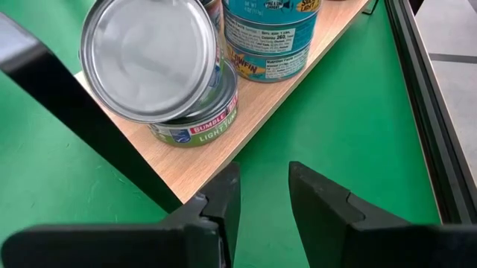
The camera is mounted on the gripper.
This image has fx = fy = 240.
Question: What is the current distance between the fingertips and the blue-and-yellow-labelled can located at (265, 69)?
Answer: Around 139 mm

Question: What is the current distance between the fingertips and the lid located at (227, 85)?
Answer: Around 105 mm

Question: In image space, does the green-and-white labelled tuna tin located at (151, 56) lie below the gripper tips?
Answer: No

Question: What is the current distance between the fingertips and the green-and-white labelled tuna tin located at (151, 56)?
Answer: Around 102 mm

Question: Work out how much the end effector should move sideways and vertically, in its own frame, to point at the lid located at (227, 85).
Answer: Left by 20 mm, up by 24 mm

